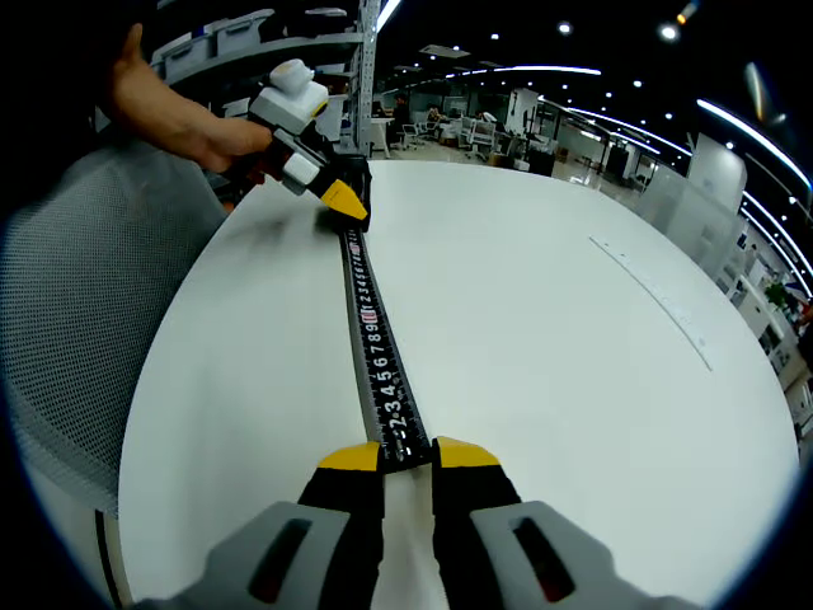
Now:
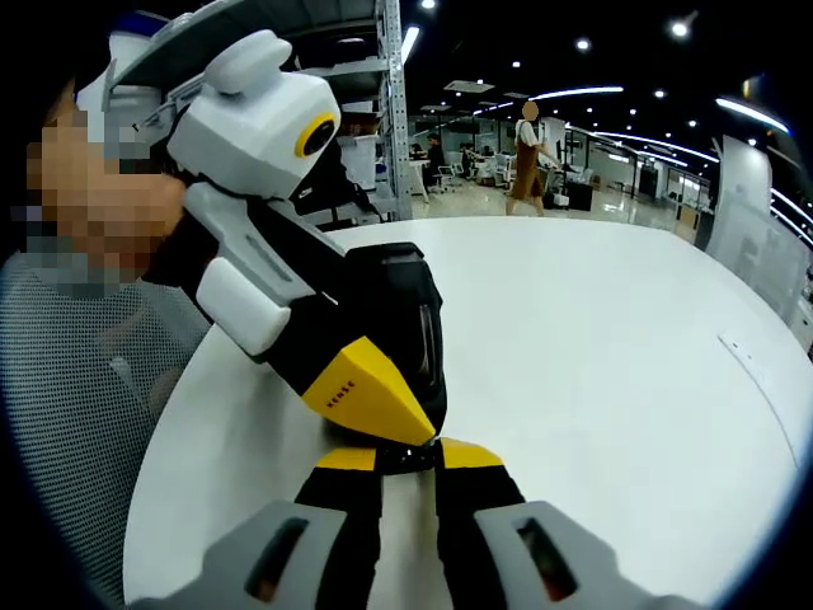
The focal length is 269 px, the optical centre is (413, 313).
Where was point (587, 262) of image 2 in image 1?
[487, 189]
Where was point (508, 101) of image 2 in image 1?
[483, 68]
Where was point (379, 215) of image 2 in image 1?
hidden
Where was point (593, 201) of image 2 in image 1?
[555, 171]
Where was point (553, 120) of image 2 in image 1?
[526, 91]
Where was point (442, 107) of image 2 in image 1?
[415, 68]
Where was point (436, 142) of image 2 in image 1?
[403, 102]
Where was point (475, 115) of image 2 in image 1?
[447, 78]
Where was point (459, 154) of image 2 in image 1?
[425, 114]
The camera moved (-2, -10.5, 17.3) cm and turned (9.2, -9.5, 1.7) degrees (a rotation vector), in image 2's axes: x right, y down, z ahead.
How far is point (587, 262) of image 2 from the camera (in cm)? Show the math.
In image 1: (487, 189)
Lens distortion: too large to triangulate
Depth by eye ≈ 31.5 cm
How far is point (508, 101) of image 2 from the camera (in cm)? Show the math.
In image 1: (483, 68)
Lens distortion: too large to triangulate
Depth by eye ≈ 436.7 cm
